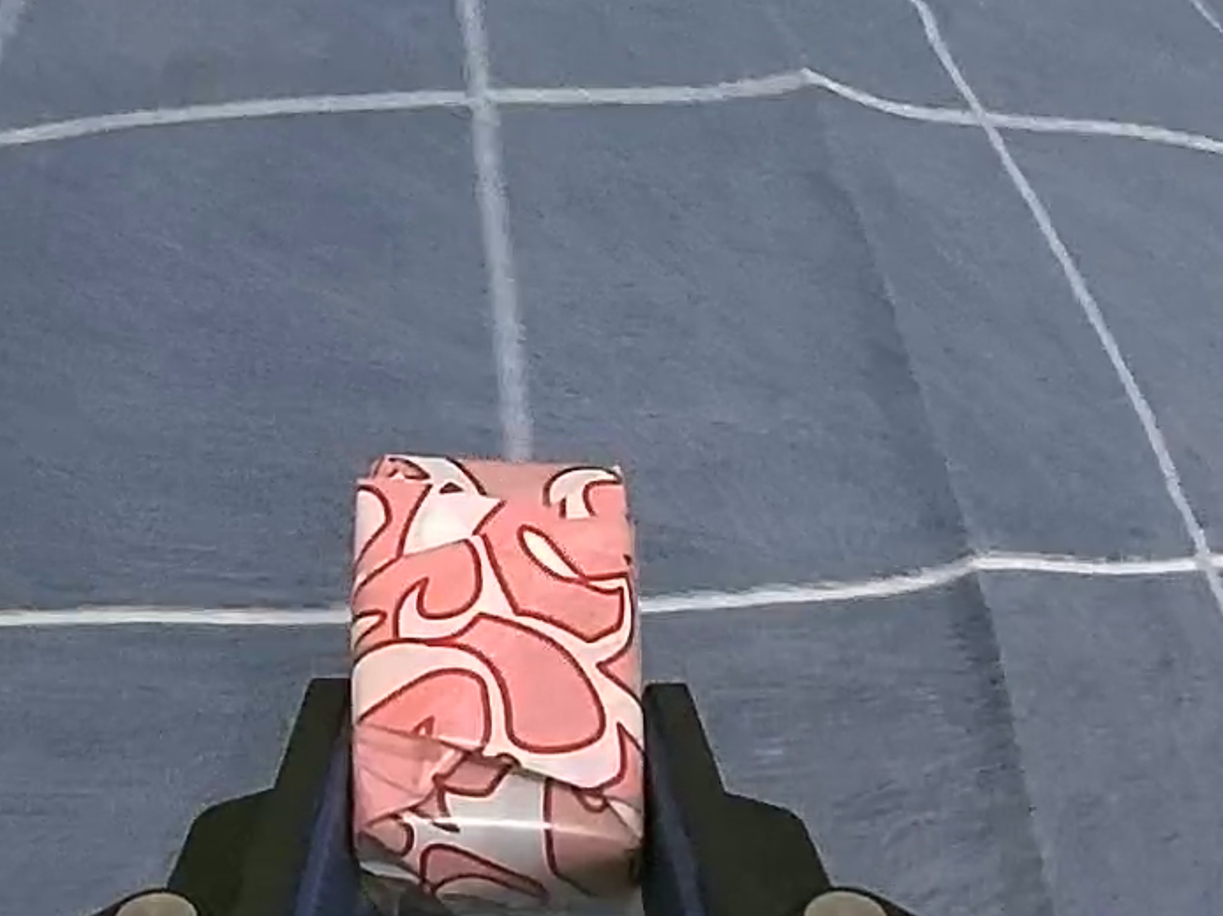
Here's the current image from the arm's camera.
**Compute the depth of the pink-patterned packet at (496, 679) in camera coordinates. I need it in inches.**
4.2

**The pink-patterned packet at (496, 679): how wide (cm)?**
2.9

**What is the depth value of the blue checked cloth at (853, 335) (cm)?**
19.4

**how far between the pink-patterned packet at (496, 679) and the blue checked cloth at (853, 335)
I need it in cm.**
11.7

